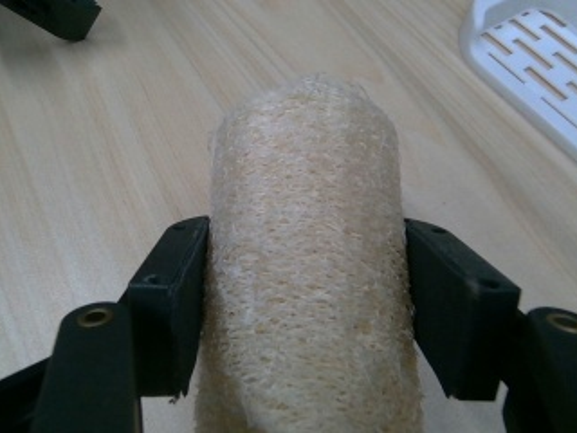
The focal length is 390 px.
> Give me the direct distance from the surface at (271, 118) to the tan loofah sponge @ (307, 251). No need to be exact.
~3 cm
> What's the z-distance of the tan loofah sponge @ (307, 251) from the camera? No need to be exact.
~7 cm
> distance from the surface at (412, 121) to the surface at (20, 49)? No need to be exact.
~19 cm
> If you measured straight from the surface at (211, 249) to the surface at (404, 239) with a ruler, what would you get? No need to be exact.
~4 cm
> Depth reading at the surface at (211, 249)? No need to be exact.
~8 cm
> Compute the norm of the vector from the surface at (94, 172) to the surface at (273, 136). No need to be exact.
~11 cm
